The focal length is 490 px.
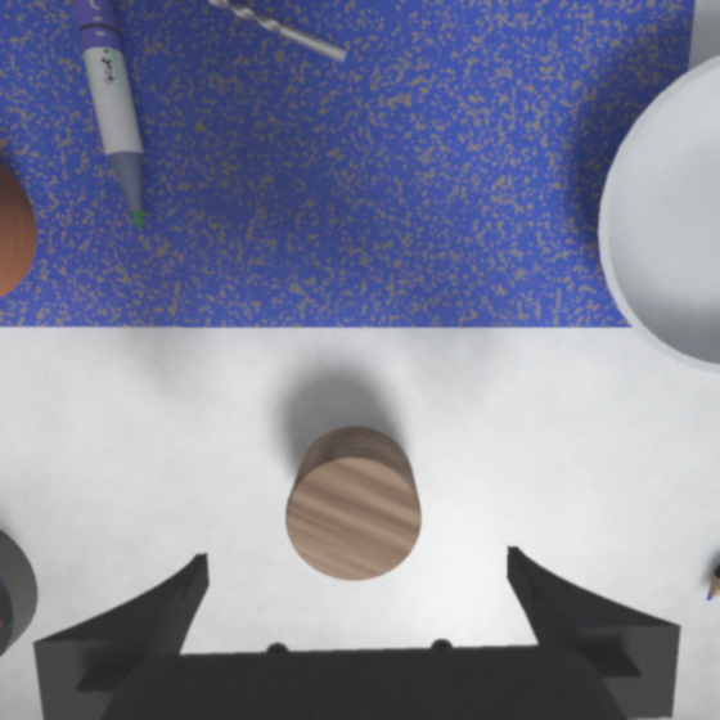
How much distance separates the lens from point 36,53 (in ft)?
0.562

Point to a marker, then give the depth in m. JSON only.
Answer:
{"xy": [112, 97], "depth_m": 0.162}

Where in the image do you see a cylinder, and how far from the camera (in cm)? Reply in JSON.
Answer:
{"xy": [354, 505], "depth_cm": 16.7}

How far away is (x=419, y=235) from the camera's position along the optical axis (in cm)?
18.0

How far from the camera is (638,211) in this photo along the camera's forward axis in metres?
0.172

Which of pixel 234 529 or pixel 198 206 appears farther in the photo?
pixel 234 529

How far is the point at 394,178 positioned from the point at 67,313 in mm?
133

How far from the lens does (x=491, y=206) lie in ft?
0.583

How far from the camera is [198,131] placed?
0.175 meters

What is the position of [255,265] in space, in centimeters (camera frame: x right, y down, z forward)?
(-3.9, -3.5, 18.3)

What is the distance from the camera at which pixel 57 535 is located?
20.7cm

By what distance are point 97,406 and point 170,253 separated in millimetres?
69

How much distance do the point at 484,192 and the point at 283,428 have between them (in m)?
0.118

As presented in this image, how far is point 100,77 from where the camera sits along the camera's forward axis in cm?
16.1

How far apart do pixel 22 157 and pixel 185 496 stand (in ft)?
0.465

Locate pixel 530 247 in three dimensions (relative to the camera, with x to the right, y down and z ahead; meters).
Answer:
(0.063, -0.041, 0.180)

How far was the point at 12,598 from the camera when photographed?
0.644 ft
